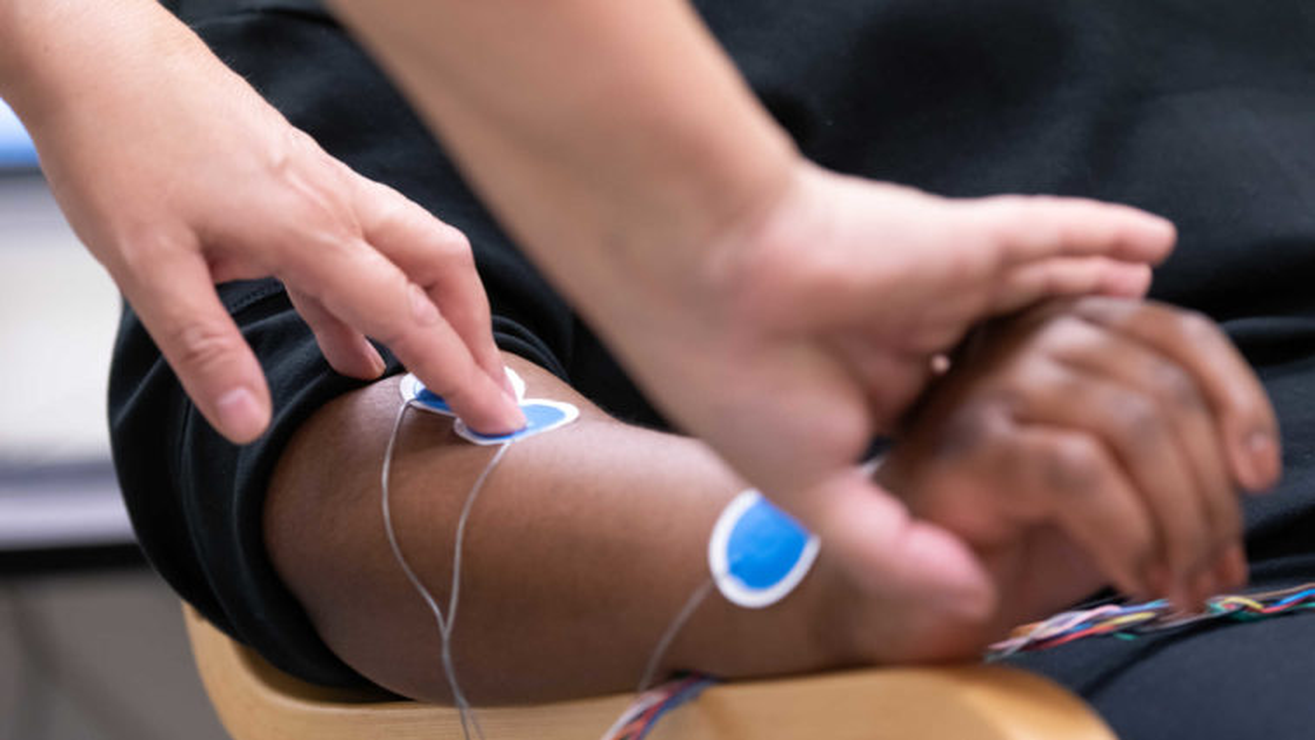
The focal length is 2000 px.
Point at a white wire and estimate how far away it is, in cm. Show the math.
Pixel: (674, 634)
Edge pixels: (635, 692), (708, 578)
Span in pixels = sqrt((708 - 635)^2 + (692 - 578)^2) = 135 px
Actual span ≈ 3.8 cm
Depth = focal length * actual span / span in pixels = 2000 * 3.8 / 135 = 56.3 cm
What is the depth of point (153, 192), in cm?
60.0
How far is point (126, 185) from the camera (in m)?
0.601
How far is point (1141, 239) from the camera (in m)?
0.499
